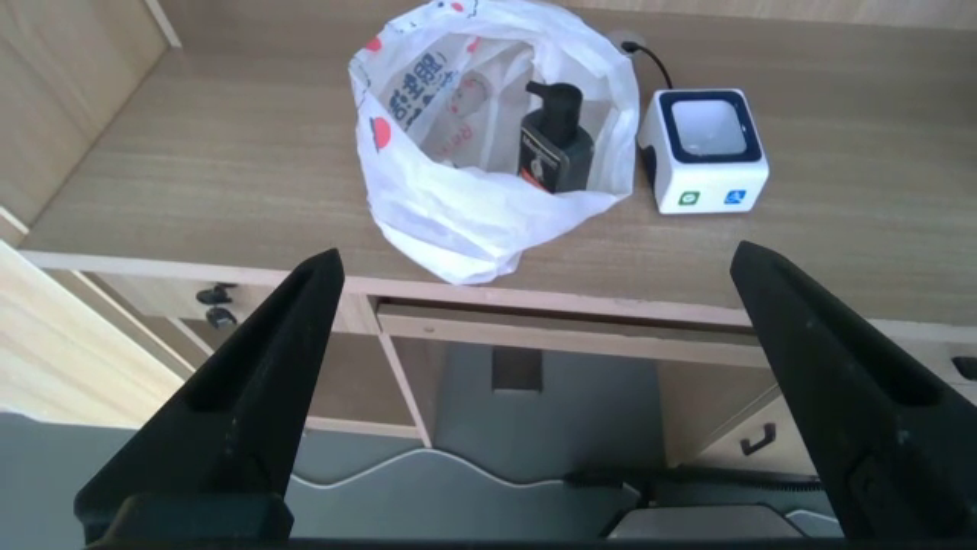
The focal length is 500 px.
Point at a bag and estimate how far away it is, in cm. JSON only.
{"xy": [449, 63], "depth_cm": 55.3}
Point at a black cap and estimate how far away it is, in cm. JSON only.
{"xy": [561, 97], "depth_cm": 38.8}
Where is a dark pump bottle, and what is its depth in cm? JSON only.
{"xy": [554, 139], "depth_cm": 40.7}
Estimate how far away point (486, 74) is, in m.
0.59
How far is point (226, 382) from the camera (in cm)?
8.7
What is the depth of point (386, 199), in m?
0.42
